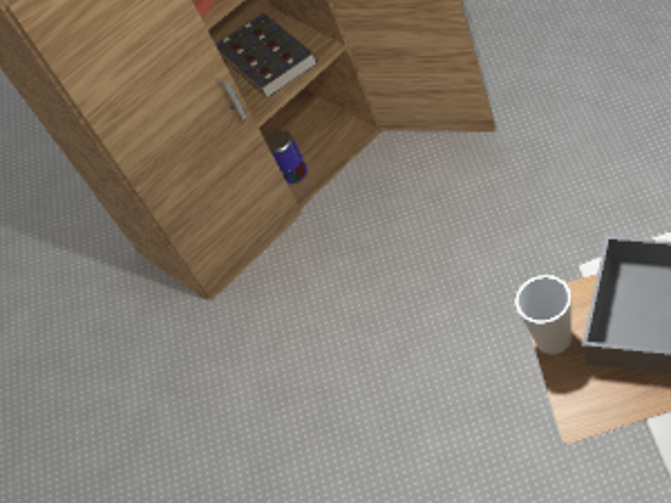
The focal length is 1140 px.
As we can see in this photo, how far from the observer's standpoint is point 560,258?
240.0 centimetres

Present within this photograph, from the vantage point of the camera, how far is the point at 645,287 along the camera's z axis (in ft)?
4.693

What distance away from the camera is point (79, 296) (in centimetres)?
271.8

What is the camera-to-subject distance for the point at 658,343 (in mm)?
1379

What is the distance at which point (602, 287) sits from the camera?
1426 mm
